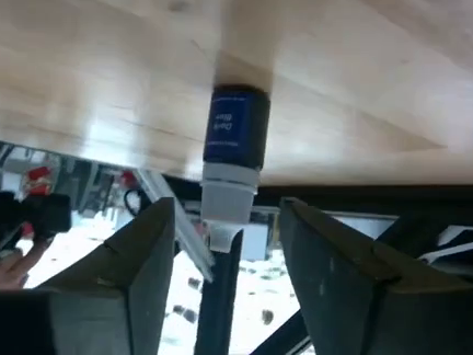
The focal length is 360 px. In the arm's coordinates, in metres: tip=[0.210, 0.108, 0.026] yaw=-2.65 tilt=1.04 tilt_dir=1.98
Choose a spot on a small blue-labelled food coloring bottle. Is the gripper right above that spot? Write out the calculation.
Small blue-labelled food coloring bottle: at (238, 128)
Spot straight below the gripper: (235, 216)
Offset right in the picture: about -0.004 m
Offset up in the picture: about 0.010 m
Picture right, in the arm's axes = (cos(yaw), sin(yaw)) = (cos(-2.65), sin(-2.65)) = (-0.882, -0.472)
Picture up, in the arm's axes = (-sin(yaw), cos(yaw)) = (0.472, -0.882)
Move = offset right * picture right + offset up * picture up = -0.004 * (-0.882, -0.472) + 0.010 * (0.472, -0.882) = (0.008, -0.007) m
New position = tip + move = (0.210, 0.108) + (0.008, -0.007) = (0.218, 0.101) m
Distance to move = sqrt(0.008^2 + (-0.007)^2) = 0.011 m
Lined up (within 0.02 m)? 0.011 < 0.02, so yes
